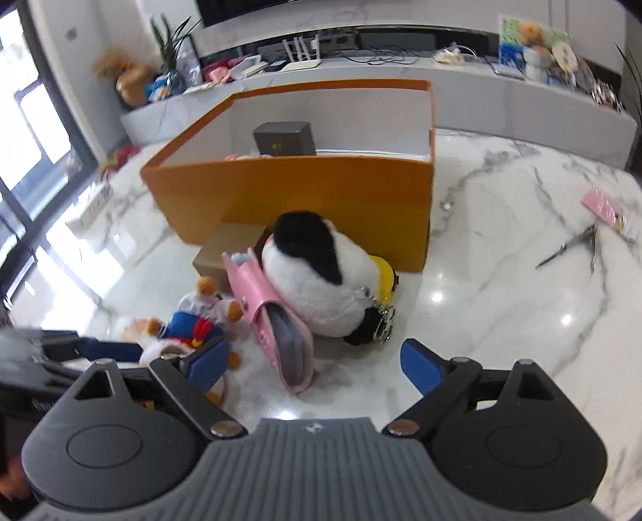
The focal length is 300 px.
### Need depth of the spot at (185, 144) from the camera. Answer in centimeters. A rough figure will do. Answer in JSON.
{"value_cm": 33}

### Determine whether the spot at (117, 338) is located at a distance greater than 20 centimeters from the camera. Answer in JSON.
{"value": true}

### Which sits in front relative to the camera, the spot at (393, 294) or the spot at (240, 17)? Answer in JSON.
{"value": "spot at (393, 294)"}

